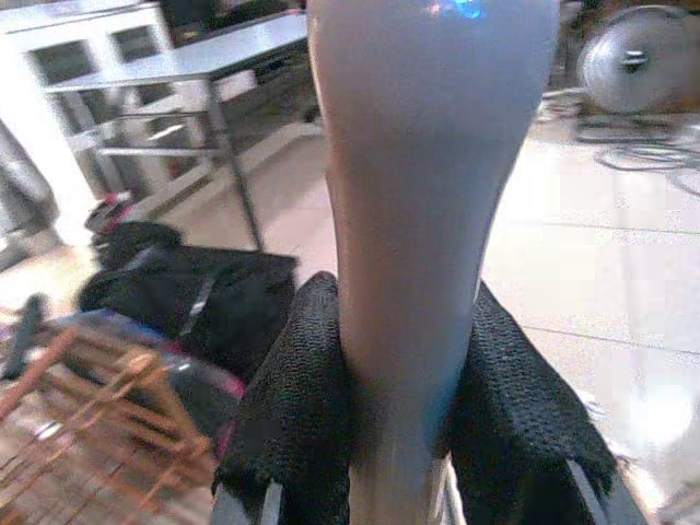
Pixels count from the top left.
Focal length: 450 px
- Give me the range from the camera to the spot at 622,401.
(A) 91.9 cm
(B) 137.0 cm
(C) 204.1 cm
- A
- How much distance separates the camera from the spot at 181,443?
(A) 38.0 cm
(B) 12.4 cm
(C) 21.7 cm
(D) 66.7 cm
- D
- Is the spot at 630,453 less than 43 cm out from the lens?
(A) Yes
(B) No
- B
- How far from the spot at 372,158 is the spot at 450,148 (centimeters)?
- 1.1 cm
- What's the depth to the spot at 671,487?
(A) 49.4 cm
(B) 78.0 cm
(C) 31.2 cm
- B
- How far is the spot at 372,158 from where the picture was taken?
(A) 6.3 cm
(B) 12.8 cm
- A
